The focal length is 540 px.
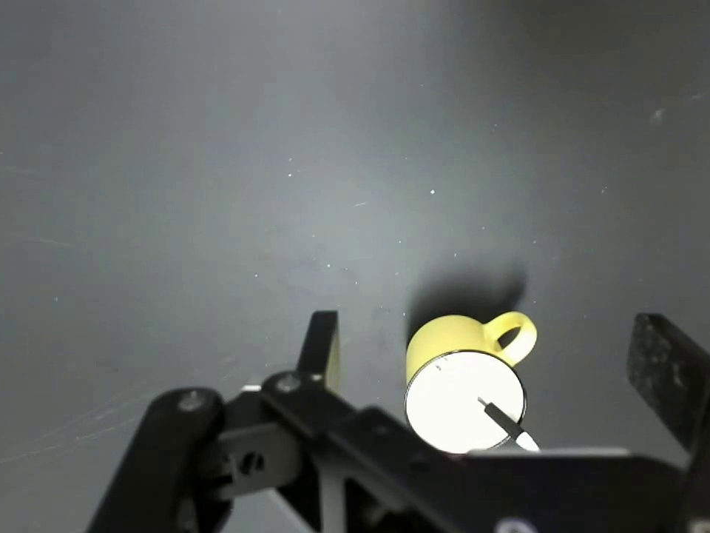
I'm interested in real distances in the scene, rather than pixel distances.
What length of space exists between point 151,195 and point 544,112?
0.334m

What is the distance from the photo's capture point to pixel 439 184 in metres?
0.457

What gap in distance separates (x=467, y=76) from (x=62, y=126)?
32.9 centimetres

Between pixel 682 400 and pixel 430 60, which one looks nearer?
pixel 682 400

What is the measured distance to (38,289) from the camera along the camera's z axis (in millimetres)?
501

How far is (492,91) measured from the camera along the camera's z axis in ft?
1.419

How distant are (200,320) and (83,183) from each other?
0.151 meters

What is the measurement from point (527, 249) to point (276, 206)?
0.730 feet

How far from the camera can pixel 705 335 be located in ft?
1.611

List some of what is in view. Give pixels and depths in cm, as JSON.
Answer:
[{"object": "yellow cup", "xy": [450, 338], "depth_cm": 43.5}, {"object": "pen", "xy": [501, 420], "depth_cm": 42.4}]

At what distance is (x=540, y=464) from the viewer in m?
0.092

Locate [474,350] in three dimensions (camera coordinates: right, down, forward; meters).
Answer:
(0.091, 0.064, 0.408)

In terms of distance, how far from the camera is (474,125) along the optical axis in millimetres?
441

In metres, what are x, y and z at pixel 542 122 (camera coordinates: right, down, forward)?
(0.154, -0.118, 0.438)

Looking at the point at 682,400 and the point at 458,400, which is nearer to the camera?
the point at 682,400

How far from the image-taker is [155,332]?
510mm

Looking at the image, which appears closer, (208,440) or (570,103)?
(208,440)

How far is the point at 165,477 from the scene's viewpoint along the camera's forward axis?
88mm
